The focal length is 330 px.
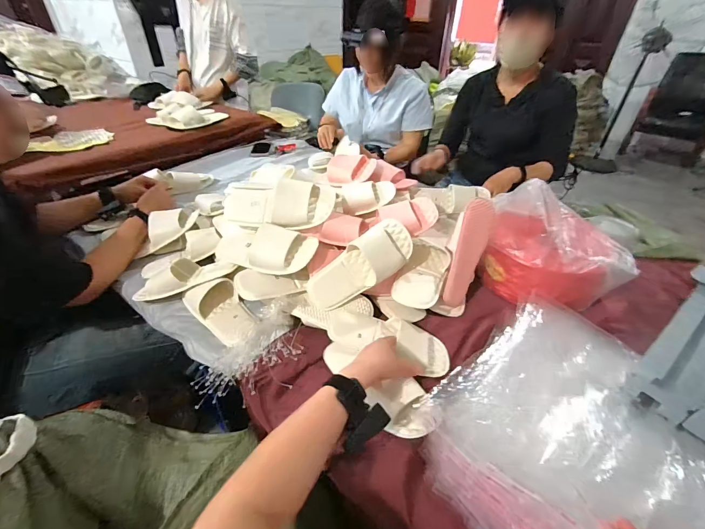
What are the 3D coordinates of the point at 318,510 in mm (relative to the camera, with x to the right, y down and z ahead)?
(-69, 504, 679)

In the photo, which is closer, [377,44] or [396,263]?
[396,263]

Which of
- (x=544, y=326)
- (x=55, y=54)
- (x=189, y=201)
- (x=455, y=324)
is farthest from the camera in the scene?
(x=55, y=54)

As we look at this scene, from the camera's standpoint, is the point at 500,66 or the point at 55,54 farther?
the point at 55,54

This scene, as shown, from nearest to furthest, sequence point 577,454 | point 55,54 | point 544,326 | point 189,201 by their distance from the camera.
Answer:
1. point 577,454
2. point 544,326
3. point 189,201
4. point 55,54

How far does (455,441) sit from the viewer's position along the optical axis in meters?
0.48

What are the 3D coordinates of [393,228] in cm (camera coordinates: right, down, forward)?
(8.4, -7.5, 68.1)

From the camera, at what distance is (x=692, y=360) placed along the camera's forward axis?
57.4 cm

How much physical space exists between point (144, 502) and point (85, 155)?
43.48 inches

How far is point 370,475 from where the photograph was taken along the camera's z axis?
0.47 m

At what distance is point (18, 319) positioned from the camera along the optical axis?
2.642ft

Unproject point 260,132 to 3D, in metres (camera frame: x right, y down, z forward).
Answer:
(-0.470, -0.674, 1.690)

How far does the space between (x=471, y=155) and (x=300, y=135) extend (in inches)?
58.29

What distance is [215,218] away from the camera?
2.992 ft

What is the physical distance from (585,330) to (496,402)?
0.30 meters

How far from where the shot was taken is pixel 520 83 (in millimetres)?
1171

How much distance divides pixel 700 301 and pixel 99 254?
1.37 meters

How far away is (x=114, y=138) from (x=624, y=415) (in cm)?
169.2

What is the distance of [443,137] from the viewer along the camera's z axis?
1458 mm

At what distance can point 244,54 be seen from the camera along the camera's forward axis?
5.889 ft

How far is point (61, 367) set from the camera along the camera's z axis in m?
0.75

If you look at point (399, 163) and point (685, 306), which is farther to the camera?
point (399, 163)

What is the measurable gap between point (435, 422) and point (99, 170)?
52.07 inches
